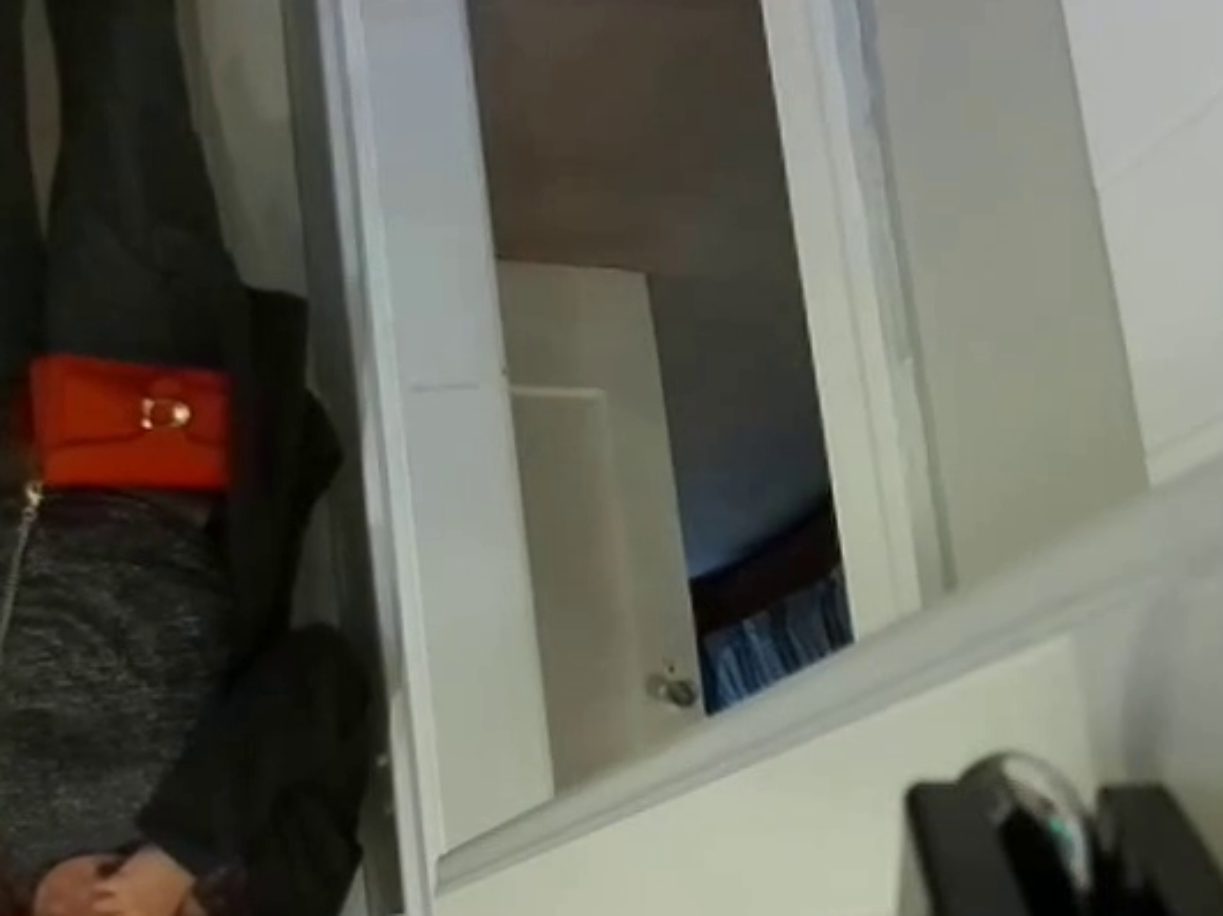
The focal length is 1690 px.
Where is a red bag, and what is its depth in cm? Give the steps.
Position in the image: (128, 423)
Edge pixels: (130, 487), (132, 364)
Size in the image = √((132 - 130)² + (487 - 364)²) = 123 px
True size ≈ 11.8 cm
Distance = focal length · true size / size in the image = 1690 · 11.8 / 123 = 162.1 cm
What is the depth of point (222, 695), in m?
1.677
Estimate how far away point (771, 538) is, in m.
4.893
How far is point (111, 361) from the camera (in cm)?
165.2
